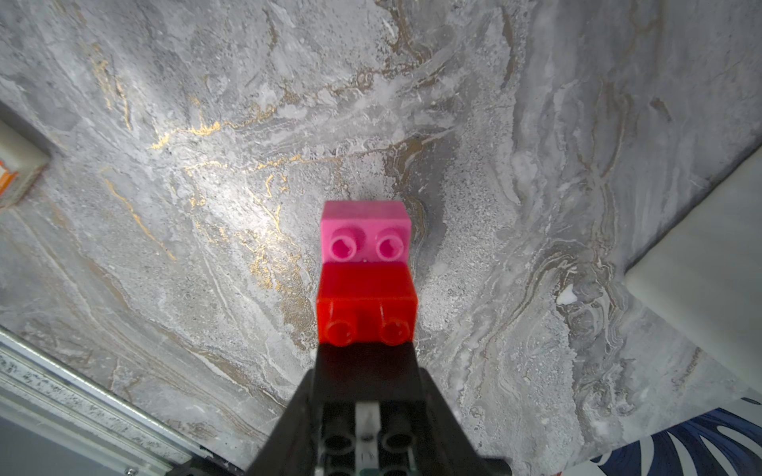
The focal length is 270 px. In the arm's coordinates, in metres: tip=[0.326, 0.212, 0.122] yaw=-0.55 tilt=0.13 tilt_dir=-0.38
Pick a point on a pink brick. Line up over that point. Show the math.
Pink brick: at (363, 229)
Going straight down, the gripper lands at: (371, 385)
Error right in the picture ≈ 0.001 m
Error up in the picture ≈ 0.045 m
Picture right, in the arm's axes = (cos(yaw), sin(yaw)) = (cos(-0.55), sin(-0.55)) = (0.853, -0.523)
Picture up, in the arm's axes = (-sin(yaw), cos(yaw)) = (0.523, 0.853)
Move = error right · picture right + error up · picture up = 0.001 · (0.853, -0.523) + 0.045 · (0.523, 0.853) = (0.024, 0.038) m
New position = tip + move = (0.326, 0.212) + (0.024, 0.038) = (0.350, 0.250) m
Distance to move = √(0.024² + 0.038²) = 0.045 m
Lined up to begin with (within 0.02 m)? 0.045 ≥ 0.02, so no
